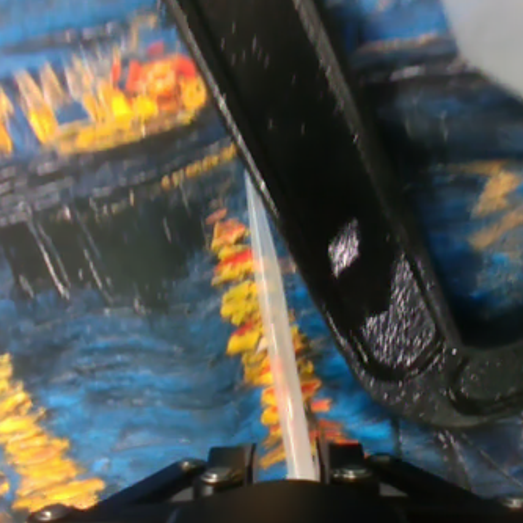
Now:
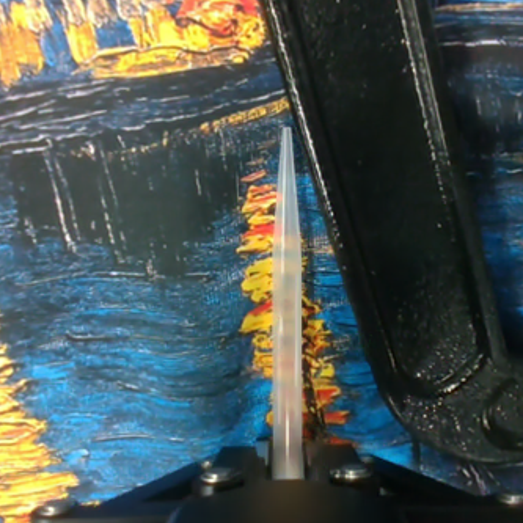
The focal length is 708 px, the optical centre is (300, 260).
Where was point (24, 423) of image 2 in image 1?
[49, 444]
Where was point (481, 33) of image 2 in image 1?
[402, 67]
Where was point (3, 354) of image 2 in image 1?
[21, 390]
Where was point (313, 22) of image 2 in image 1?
[247, 79]
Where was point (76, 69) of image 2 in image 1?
[42, 147]
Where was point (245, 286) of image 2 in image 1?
[225, 311]
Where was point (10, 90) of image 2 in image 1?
out of view
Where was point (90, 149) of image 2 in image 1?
[66, 212]
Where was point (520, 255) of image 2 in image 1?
[465, 248]
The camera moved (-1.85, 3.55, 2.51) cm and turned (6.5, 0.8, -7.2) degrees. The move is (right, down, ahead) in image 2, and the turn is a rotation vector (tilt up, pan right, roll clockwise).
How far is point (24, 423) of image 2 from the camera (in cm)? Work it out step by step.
In image 1: (49, 444)
Lens distortion: small
Without the rotation = (49, 444) rotated by (-6.5, -0.8, 7.2) degrees = (2, 498)
Parallax in y = 498 − 423 = 75 px
Pixels from centre = 498 − 260 = 238 px
Depth = (focal length × move down − pixels from centre × move ahead) ÷ parallax = (708 × 3.55 − 238 × 2.51) ÷ 75 = (2513.4 − 597.38) ÷ 75 = 1916.02 ÷ 75 = 25.5 cm
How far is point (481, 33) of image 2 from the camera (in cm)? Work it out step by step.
In image 1: (402, 67)
Lens distortion: small
Without the rotation = (402, 67) rotated by (-6.5, -0.8, 7.2) degrees = (408, 164)
Parallax in y = 164 − 33 = 131 px
Pixels from centre = 164 − 260 = -96 px
Depth = (focal length × move down − pixels from centre × move ahead) ÷ parallax = (708 × 3.55 − (-96) × 2.51) ÷ 131 = (2513.4 − (-240.96)) ÷ 131 = 2754.36 ÷ 131 = 21.0 cm
